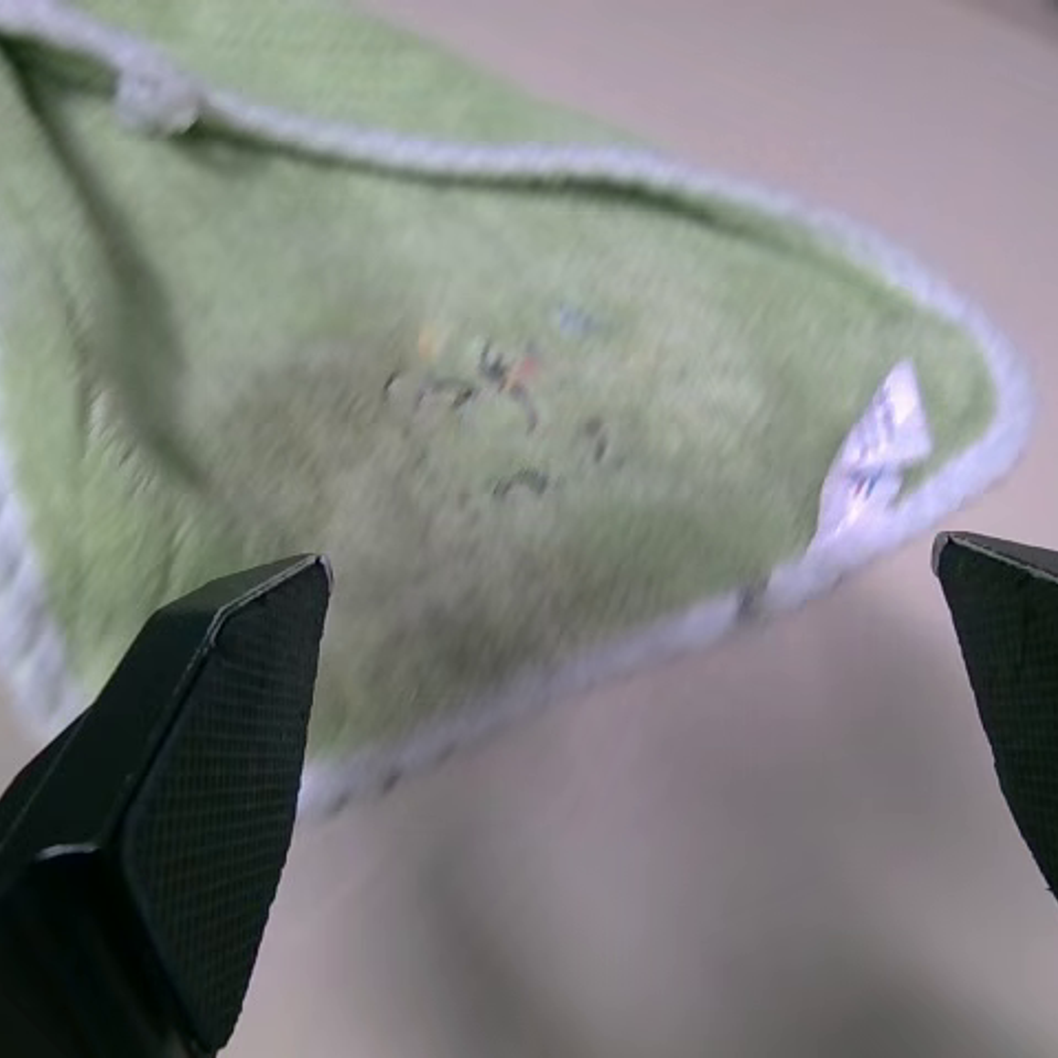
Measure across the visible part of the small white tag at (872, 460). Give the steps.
Physical size ≈ 1.5 cm
Opposite edges: (845, 443), (902, 479)
Size in the image = sqrt((902 - 845)^2 + (479 - 443)^2) = 67 px
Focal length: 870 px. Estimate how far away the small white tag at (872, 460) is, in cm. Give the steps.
Distance from the camera = focal length * physical size / size in the image = 870 * 1.5 / 67 = 19.5 cm
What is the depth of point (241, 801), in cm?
7.4
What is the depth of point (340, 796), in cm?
13.2
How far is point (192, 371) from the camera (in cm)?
17.8
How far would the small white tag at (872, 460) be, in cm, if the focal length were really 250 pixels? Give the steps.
Distance from the camera = focal length * physical size / size in the image = 250 * 1.5 / 67 = 5.6 cm
